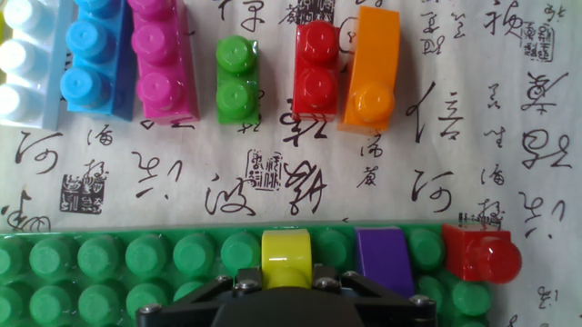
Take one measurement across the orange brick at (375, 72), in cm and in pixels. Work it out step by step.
True span: about 3.1 cm
Endpoints: (353, 68), (396, 76)
Apparent span = sqrt((396 - 353)^2 + (76 - 68)^2) = 44 px
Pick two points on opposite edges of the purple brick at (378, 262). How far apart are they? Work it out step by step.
True span: about 3.4 cm
Endpoints: (355, 263), (408, 262)
Apparent span = sqrt((408 - 355)^2 + (263 - 262)^2) = 53 px
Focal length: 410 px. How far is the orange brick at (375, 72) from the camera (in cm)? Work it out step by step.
Depth = focal length * true span / apparent span = 410 * 3.1 / 44 = 28.9 cm
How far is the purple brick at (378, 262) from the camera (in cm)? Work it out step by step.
Depth = focal length * true span / apparent span = 410 * 3.4 / 53 = 26.3 cm
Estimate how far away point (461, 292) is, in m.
0.277
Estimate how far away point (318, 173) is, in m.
0.318
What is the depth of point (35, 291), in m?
0.278
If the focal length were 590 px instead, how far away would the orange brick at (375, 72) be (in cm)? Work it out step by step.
Depth = focal length * true span / apparent span = 590 * 3.1 / 44 = 41.6 cm
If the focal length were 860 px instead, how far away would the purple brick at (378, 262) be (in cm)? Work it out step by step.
Depth = focal length * true span / apparent span = 860 * 3.4 / 53 = 55.2 cm
